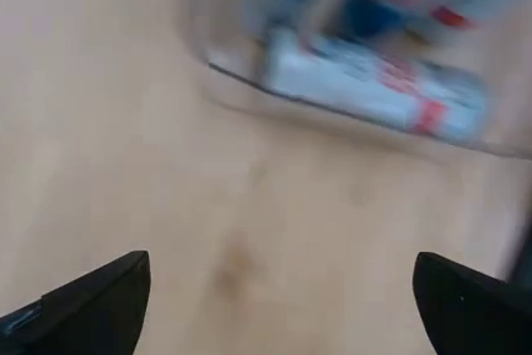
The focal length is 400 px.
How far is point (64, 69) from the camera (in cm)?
31.1
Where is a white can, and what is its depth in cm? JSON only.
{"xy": [420, 97], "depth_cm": 27.6}
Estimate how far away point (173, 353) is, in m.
0.317
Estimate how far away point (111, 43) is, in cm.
31.4
